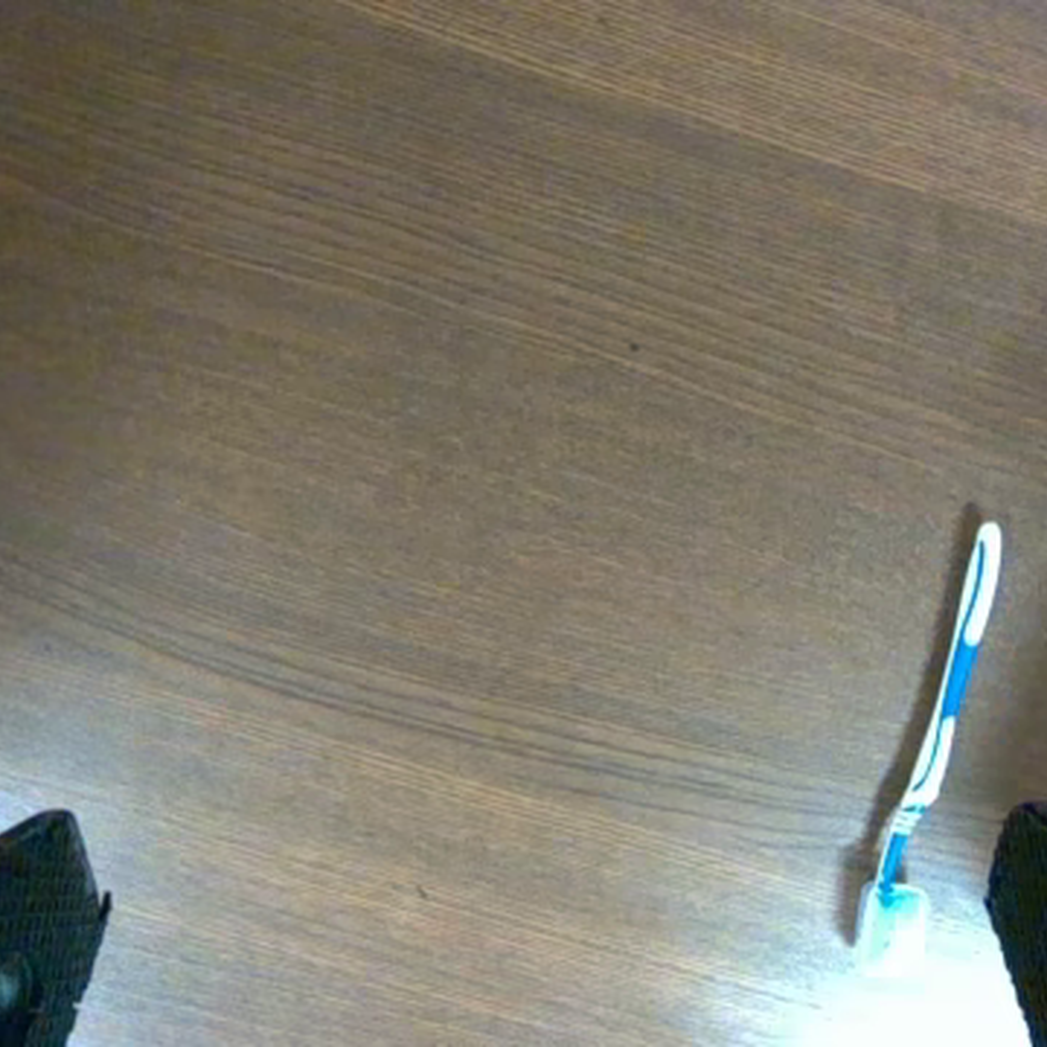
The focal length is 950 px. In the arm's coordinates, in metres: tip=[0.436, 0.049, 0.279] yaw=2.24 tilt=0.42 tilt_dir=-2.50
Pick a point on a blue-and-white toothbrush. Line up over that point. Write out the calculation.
Blue-and-white toothbrush: at (891, 935)
Where the gripper would land: (543, 582)
Gap right in the picture ≈ 0.147 m
Gap up in the picture ≈ -0.146 m
Picture right, in the arm's axes = (cos(yaw), sin(yaw)) = (cos(2.24), sin(2.24)) = (-0.620, 0.784)
Picture up, in the arm's axes = (-sin(yaw), cos(yaw)) = (-0.784, -0.620)
Move = gap right · picture right + gap up · picture up = 0.147 · (-0.620, 0.784) + (-0.146) · (-0.784, -0.620) = (0.023, 0.206) m
Target = tip + move = (0.436, 0.049) + (0.023, 0.206) = (0.459, 0.255) m
Length of the move = √(0.023² + 0.206²) = 0.207 m
Already lined up (within 0.02 m)? 0.207 ≥ 0.02, so no
